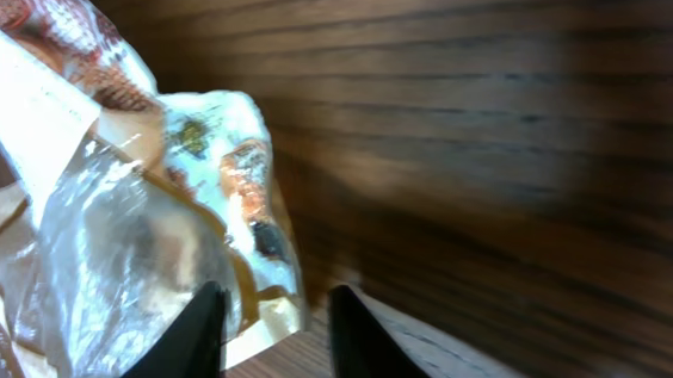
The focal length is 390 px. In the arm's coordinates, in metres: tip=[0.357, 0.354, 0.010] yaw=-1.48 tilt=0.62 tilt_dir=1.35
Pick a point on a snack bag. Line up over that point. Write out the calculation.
Snack bag: pixel (152, 217)
Going straight down, the gripper lands at: (323, 272)
Gap right in the picture ≈ -0.034 m
Gap up in the picture ≈ 0.018 m
Picture right, in the arm's axes = (cos(yaw), sin(yaw)) = (cos(-1.48), sin(-1.48)) = (0.091, -0.996)
Picture up, in the arm's axes = (-sin(yaw), cos(yaw)) = (0.996, 0.091)
Move = gap right · picture right + gap up · picture up = -0.034 · (0.091, -0.996) + 0.018 · (0.996, 0.091) = (0.015, 0.036) m
Target = tip + move = (0.357, 0.354) + (0.015, 0.036) = (0.372, 0.390) m
Distance to move = √(0.015² + 0.036²) = 0.039 m
Already lined up (within 0.02 m)? 0.039 ≥ 0.02, so no
